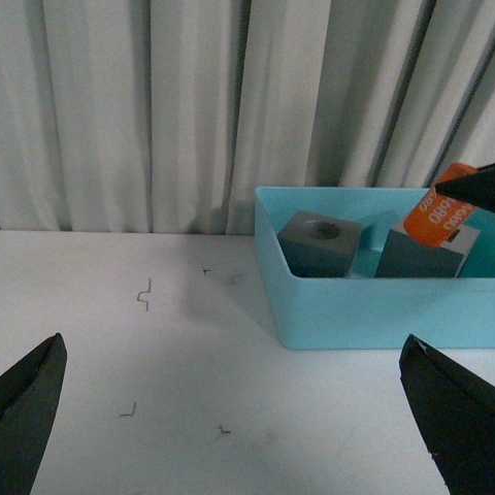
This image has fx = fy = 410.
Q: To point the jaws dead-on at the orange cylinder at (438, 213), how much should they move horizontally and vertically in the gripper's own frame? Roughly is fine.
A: Right by 9 inches, down by 4 inches
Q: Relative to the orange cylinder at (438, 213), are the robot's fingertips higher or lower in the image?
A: Lower
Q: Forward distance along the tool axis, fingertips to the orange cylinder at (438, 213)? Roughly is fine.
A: 11 inches
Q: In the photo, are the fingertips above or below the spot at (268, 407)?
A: Above
